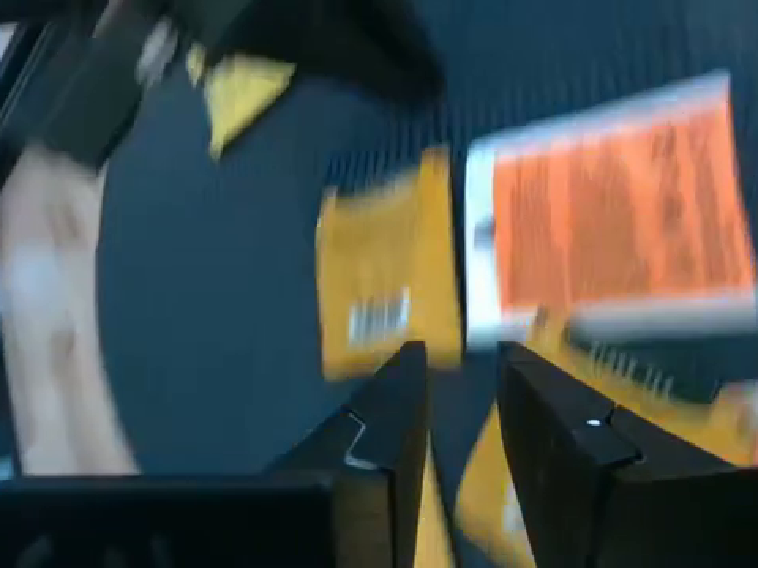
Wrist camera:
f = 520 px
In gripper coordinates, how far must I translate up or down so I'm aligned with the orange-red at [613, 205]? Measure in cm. Up: 2.3 centimetres.
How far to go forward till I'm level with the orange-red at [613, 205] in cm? 5.5 centimetres.
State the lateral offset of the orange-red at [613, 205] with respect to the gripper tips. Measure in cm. Right: 4.6 centimetres.
